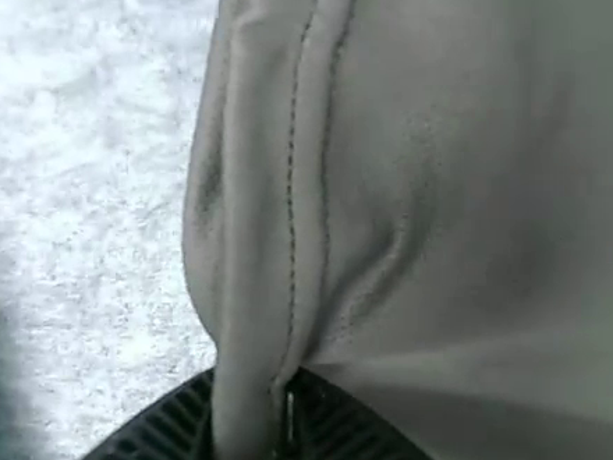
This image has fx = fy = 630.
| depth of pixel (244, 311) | 11 centimeters |
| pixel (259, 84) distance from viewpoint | 10 centimeters |
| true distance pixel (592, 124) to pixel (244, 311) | 7 centimeters |
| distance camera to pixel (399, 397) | 12 centimeters |
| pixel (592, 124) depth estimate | 11 centimeters |
